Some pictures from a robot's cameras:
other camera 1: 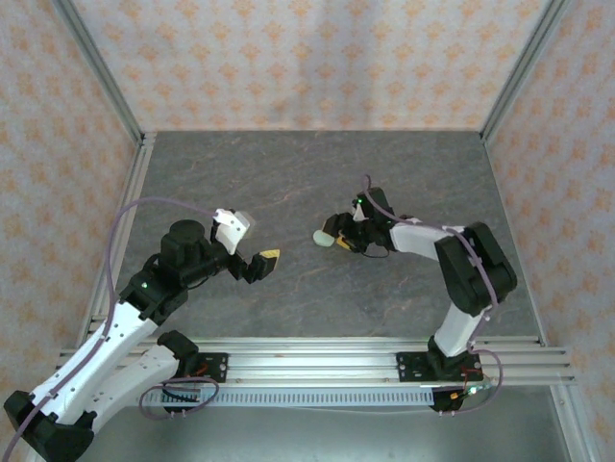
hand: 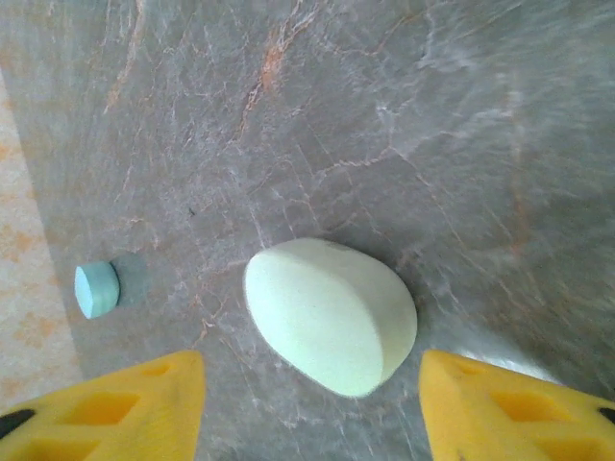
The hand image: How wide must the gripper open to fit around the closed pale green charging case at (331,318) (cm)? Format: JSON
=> {"estimate_cm": 5.5}
